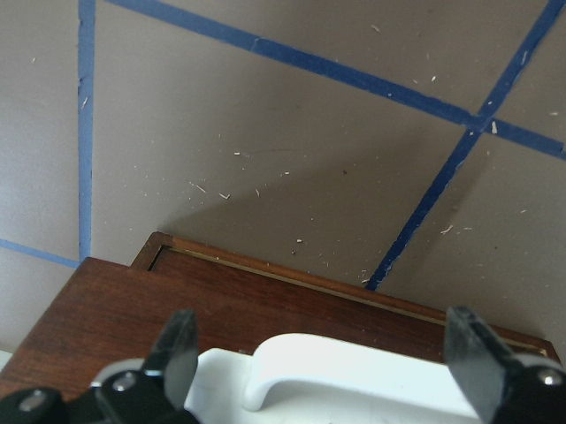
Prompt: Compute the depth of the white handle at pixel [307, 358] in camera coordinates.
Response: Maybe 16.1 centimetres.

Prompt: Give me the side offset to the white handle at pixel [307, 358], measured from the fingertips.
Response: Around 0.5 centimetres left.

